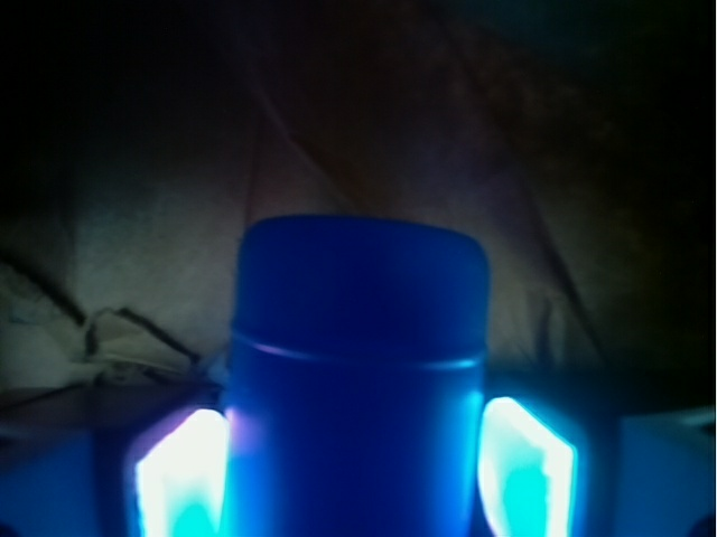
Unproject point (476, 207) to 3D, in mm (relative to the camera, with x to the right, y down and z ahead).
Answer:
(27, -13, 74)

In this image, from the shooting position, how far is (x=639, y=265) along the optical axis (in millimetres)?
77

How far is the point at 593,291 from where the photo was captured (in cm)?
7.7

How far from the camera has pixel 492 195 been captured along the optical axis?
7.3 centimetres

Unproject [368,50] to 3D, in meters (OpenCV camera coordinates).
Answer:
(0.005, -0.041, 0.066)

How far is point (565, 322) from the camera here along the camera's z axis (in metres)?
0.08

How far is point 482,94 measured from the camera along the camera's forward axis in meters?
0.07

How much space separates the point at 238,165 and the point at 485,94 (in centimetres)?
4.9

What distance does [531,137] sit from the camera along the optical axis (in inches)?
2.79

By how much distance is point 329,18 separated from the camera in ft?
0.21

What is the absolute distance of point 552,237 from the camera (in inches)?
2.94

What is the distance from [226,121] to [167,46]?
1.6 centimetres

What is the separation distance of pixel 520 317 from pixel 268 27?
0.249 feet

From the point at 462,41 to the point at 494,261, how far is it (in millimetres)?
43

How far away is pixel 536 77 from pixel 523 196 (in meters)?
0.02

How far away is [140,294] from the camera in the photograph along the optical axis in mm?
64

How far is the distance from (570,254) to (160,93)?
0.09 meters

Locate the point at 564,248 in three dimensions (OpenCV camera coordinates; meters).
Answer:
(0.047, -0.005, 0.075)
